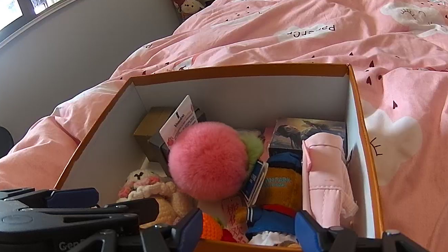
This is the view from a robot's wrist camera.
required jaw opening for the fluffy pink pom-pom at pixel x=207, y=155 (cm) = 7.9
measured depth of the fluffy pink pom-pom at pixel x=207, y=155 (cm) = 22.9
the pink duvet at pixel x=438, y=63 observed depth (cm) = 37.8
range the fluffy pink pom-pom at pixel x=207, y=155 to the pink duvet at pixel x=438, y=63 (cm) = 47.3
